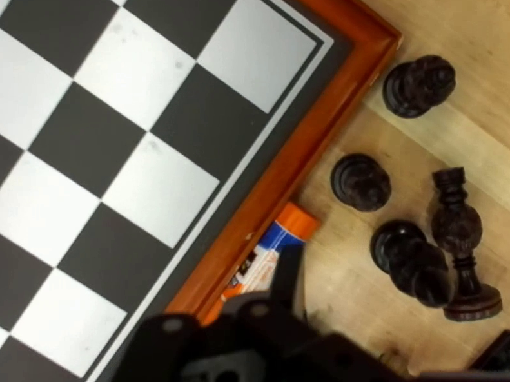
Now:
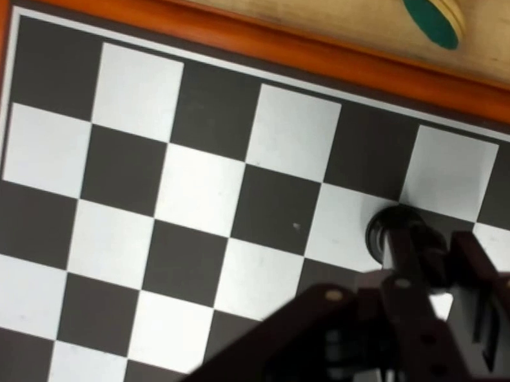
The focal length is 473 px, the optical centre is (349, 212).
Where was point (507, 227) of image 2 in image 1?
[153, 25]
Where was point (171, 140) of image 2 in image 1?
out of view
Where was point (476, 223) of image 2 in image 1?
[121, 8]
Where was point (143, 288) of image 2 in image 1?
out of view
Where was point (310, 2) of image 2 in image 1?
out of view
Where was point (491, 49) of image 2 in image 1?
out of view
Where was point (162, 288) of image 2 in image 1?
out of view
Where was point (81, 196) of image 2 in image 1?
out of view
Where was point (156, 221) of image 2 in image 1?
out of view
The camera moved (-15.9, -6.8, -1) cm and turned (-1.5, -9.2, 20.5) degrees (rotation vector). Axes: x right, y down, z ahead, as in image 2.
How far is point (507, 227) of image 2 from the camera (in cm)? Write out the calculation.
Match in image 1: (153, 25)
Lens distortion: small
With the camera's turn undone = (153, 25) rotated by (1.5, 9.2, -20.5) degrees = (183, 86)
Parallax in x = 183 - 507 = -324 px
Pixels from centre = 183 - 349 = -166 px
Depth = (focal length * move right - pixels from centre * move ahead) / parallax = (473 * (-15.9) - (-166) * (-1)) / (-324) = (-7520.7 - 166) / (-324) = -7686.7 / (-324) = 23.7 cm
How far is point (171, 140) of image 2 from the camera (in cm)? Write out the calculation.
Match in image 1: out of view, so can't triangulate
Depth ~ 23.7 cm
